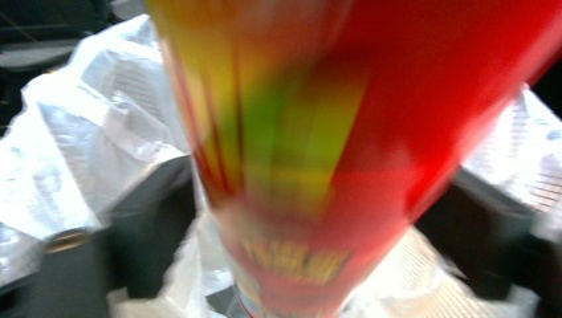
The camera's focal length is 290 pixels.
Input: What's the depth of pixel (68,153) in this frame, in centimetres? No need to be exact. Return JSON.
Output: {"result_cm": 11}
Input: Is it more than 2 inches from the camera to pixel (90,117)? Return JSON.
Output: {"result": true}
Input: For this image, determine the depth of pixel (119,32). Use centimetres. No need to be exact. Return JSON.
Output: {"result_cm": 14}
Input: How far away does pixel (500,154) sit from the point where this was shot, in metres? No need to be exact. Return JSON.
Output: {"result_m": 0.14}
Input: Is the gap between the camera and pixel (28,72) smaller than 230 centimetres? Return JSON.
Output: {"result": true}
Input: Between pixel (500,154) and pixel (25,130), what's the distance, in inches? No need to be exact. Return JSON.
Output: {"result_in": 8}
